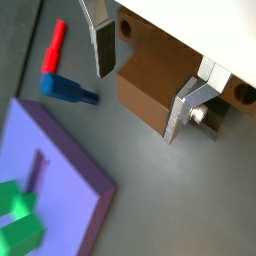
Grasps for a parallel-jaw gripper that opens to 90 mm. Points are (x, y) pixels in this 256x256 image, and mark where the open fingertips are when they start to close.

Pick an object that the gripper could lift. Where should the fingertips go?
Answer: [[62, 110], [68, 68]]

